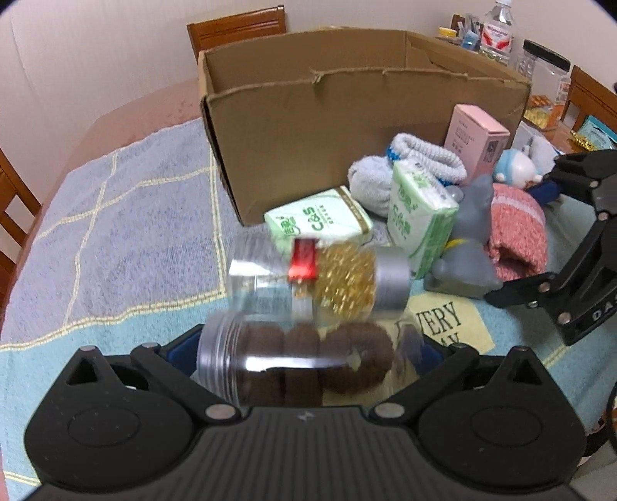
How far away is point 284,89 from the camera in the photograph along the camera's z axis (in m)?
0.139

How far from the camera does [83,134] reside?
92.2 centimetres

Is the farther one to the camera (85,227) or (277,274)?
(85,227)

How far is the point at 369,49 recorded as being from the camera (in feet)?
1.026

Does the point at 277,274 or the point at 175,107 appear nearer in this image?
the point at 277,274

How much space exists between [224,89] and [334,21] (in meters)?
1.069

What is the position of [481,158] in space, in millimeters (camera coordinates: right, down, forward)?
(126, -72, 170)

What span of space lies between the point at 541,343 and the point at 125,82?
1402mm

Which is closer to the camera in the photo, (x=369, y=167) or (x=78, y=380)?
(x=78, y=380)

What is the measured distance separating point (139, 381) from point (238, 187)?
0.139m

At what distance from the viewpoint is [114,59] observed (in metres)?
0.754

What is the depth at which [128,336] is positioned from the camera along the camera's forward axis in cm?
16.4

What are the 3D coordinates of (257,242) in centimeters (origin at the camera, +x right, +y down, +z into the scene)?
(-2.4, -0.9, 14.4)

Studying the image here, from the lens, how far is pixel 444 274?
144 millimetres

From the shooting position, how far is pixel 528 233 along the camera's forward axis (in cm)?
15.1

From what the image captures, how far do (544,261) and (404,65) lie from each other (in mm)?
350

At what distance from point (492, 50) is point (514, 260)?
1.537 ft

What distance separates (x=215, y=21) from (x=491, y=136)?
113.8 cm

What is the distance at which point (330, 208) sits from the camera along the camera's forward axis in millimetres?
195

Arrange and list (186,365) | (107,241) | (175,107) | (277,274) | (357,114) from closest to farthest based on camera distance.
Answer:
(186,365) → (277,274) → (357,114) → (107,241) → (175,107)

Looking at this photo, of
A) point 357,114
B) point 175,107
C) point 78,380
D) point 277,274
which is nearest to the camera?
point 78,380

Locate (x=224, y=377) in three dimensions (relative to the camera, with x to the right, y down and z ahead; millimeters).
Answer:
(-31, 45, 101)

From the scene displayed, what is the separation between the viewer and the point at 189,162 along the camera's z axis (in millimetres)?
287
